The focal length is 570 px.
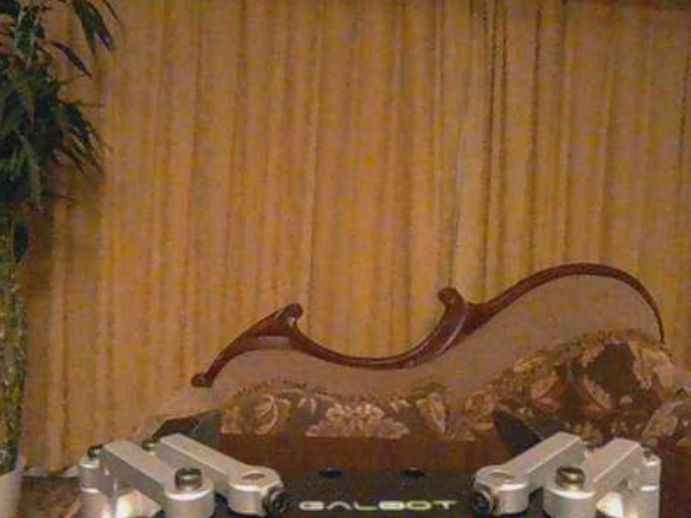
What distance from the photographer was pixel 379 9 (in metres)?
2.553

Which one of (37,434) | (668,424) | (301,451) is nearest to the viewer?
(301,451)

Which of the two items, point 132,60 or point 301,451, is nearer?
point 301,451

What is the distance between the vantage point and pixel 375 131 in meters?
2.548

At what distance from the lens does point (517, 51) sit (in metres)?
2.616

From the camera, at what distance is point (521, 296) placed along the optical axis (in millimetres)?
2072

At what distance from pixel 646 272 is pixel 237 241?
1872 mm

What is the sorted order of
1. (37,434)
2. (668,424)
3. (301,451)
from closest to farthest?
(301,451)
(668,424)
(37,434)

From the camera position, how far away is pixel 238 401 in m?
1.728

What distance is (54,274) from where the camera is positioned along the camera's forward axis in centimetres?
241.2

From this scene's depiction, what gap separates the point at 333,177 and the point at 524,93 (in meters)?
0.945

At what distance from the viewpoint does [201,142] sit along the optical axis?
8.129 ft

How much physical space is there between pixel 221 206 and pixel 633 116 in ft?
6.273

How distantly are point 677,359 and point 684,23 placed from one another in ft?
5.061

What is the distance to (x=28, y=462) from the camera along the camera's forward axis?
240.4 centimetres

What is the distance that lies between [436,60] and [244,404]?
1717mm

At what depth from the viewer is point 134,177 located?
2.454m

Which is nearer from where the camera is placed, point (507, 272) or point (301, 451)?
point (301, 451)

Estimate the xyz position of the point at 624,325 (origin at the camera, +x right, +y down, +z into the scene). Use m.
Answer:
(0.993, 0.239, 2.040)

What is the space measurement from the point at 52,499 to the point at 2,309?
0.995 metres

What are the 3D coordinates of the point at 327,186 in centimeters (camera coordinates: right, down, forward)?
(-8.2, -31.7, 253.1)

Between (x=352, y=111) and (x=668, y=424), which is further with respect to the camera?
(x=352, y=111)

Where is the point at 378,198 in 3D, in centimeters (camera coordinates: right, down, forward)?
(14.2, -26.8, 255.4)
